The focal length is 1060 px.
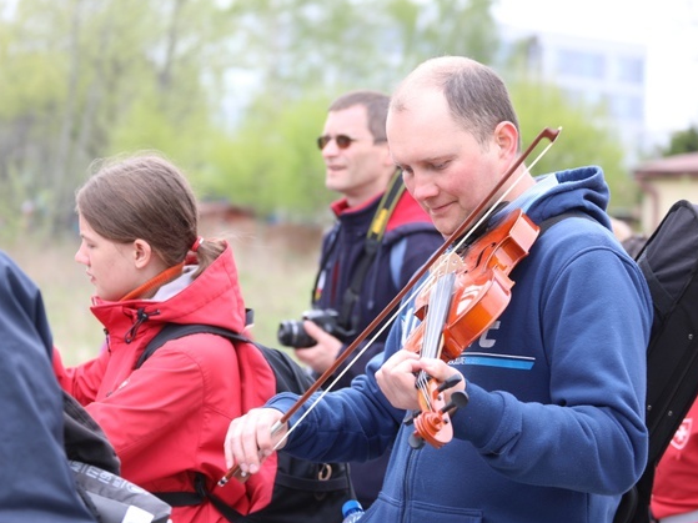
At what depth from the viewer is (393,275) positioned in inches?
171

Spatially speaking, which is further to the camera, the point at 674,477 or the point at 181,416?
the point at 674,477

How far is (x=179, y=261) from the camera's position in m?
3.25

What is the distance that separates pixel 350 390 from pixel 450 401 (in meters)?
0.91

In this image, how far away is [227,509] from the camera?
118 inches

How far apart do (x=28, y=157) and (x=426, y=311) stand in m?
33.0

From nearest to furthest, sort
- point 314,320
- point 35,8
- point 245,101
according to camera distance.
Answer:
point 314,320
point 35,8
point 245,101

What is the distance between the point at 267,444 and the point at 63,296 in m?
16.0

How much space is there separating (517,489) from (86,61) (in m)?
30.9

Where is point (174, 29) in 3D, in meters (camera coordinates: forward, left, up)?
(32.28, 5.38, 7.15)

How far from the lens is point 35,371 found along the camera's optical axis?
1.69 meters

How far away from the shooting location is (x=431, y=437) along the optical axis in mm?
2006

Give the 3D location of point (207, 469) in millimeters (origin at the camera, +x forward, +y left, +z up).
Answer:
(2937, 394, -583)

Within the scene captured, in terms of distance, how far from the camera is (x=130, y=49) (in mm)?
31008

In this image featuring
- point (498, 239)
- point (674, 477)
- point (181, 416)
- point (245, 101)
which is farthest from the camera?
point (245, 101)

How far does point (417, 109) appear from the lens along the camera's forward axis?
252 centimetres

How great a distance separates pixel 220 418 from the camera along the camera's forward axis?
294cm

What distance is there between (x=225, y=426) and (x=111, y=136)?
31.4m

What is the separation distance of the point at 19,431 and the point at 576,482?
113 centimetres

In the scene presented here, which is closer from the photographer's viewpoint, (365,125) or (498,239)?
(498,239)

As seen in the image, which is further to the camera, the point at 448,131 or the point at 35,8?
the point at 35,8

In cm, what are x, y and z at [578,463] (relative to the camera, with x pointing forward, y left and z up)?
(215, -46, -41)

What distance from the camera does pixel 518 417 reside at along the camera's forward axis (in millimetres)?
2133
